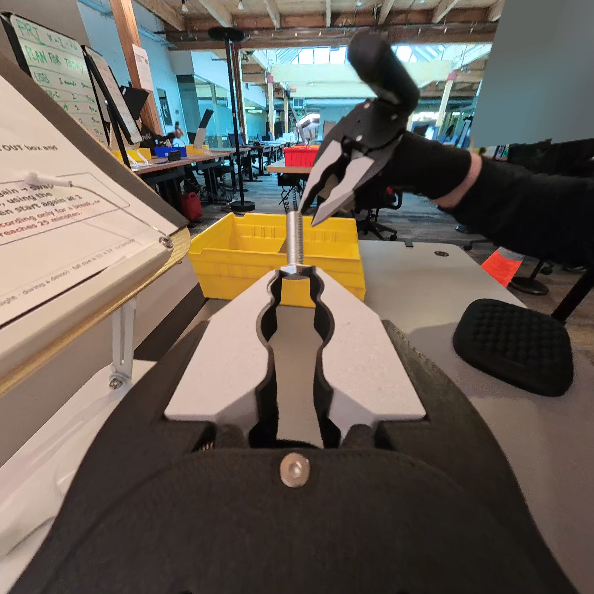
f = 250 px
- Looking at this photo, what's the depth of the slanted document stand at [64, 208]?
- 17.9 cm
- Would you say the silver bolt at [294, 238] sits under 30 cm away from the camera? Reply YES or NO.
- YES
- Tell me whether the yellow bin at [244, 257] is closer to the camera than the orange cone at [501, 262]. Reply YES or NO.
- YES
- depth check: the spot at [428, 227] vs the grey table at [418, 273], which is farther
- the spot at [428, 227]
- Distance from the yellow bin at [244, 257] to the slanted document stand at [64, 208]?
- 22.5 cm
